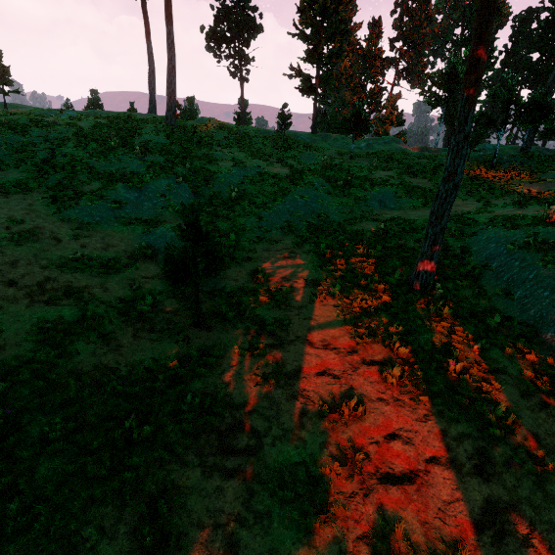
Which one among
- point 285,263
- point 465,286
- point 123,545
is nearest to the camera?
point 123,545

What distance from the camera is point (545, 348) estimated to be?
27.9 feet

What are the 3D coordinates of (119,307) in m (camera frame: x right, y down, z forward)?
(-4.69, 0.89, 9.66)

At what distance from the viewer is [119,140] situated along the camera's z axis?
23.1 m

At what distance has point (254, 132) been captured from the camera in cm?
3292

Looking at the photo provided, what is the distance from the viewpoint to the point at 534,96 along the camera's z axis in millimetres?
26864

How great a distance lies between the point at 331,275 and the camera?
12272mm

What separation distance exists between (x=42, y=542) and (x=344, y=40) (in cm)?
4765

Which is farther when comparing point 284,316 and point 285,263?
point 285,263

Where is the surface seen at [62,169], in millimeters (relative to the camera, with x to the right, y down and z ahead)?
(-12380, -6255, 18540)

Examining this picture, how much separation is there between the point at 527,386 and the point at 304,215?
498 inches

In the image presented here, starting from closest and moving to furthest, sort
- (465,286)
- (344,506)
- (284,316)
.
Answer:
(344,506)
(284,316)
(465,286)

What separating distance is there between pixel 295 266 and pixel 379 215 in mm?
7658

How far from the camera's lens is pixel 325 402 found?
721 cm

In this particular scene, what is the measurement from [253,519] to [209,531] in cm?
67

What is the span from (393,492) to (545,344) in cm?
661

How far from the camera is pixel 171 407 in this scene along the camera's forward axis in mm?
6742

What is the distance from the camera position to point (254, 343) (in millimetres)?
8757

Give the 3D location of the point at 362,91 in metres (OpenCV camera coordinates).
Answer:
(14.60, -31.72, 51.80)

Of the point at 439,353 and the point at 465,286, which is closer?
the point at 439,353

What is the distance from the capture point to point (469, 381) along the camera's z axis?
772cm

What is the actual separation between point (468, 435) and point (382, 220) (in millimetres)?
12296

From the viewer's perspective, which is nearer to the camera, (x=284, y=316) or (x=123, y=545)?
(x=123, y=545)
